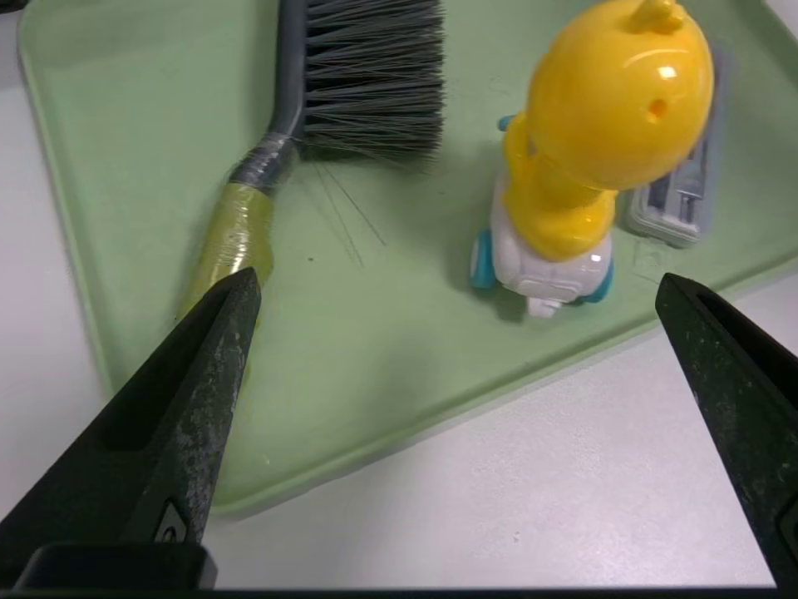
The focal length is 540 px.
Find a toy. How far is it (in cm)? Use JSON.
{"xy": [605, 130], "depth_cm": 14.6}
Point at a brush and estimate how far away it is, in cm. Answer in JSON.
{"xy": [358, 47], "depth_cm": 22.4}
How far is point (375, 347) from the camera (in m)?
0.222
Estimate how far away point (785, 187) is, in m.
0.271
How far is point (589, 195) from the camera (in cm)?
18.7
